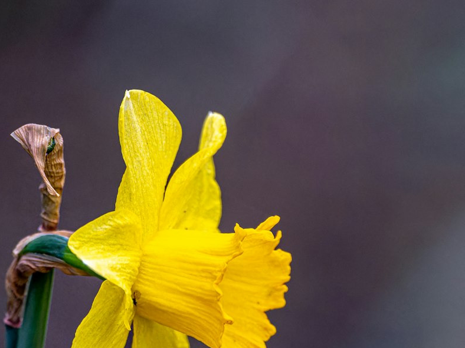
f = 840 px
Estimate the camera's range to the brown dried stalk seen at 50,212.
That's 19.0 centimeters.

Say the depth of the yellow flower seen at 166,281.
Roughly 20.6 centimeters from the viewpoint.

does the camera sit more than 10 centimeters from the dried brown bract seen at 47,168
yes

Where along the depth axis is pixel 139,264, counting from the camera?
That's 20.6 centimeters.

